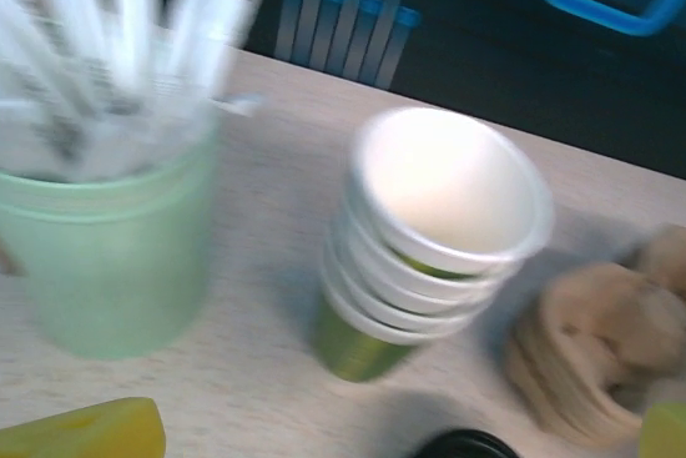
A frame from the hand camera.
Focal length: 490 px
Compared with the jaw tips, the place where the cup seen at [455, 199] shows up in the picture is higher.
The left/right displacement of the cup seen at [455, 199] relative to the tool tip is 26mm to the right.
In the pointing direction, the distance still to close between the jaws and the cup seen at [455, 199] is 153mm.
